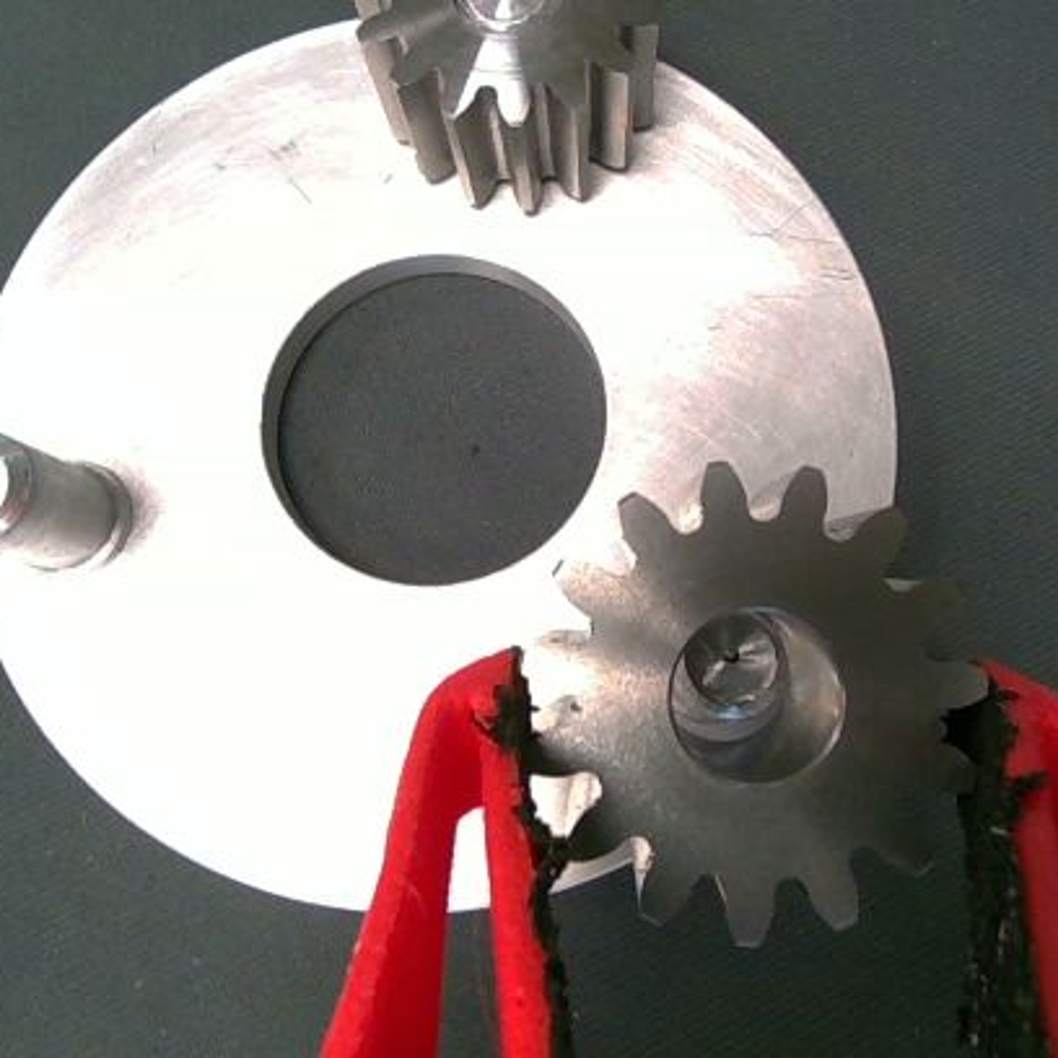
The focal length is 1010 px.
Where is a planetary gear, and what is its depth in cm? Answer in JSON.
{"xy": [506, 9], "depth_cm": 13.5}
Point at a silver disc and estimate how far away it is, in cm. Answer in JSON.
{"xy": [229, 680], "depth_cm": 13.8}
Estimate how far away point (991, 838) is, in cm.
7.9
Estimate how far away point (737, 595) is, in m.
0.09
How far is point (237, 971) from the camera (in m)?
0.14
